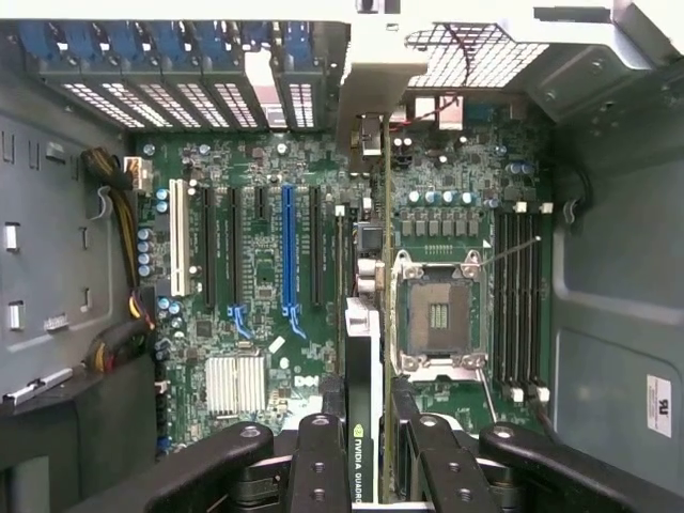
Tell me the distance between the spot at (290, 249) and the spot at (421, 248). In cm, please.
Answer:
10.2
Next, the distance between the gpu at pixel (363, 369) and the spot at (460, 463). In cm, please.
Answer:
5.4
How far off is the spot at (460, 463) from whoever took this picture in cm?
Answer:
8.5
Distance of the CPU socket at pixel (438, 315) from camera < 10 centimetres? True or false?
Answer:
False
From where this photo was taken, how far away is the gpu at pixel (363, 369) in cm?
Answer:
13.6
